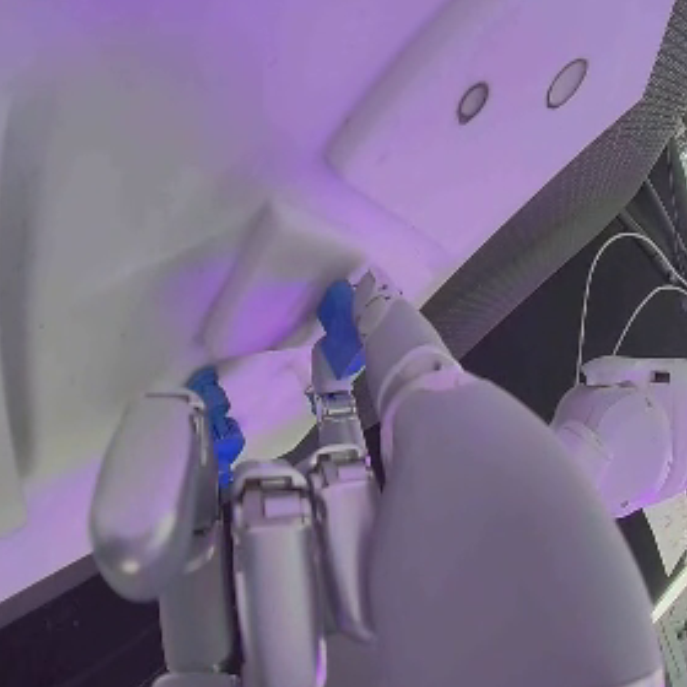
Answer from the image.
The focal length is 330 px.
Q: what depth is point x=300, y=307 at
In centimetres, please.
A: Around 13.0 centimetres.
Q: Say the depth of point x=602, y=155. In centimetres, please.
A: Around 19.5 centimetres.
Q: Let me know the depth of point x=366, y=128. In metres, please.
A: Around 0.083 metres.
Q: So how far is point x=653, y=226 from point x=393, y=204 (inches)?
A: Around 27.9 inches.
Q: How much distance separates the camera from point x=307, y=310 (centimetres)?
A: Around 13.5 centimetres.
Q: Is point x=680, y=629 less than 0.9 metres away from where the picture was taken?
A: No.
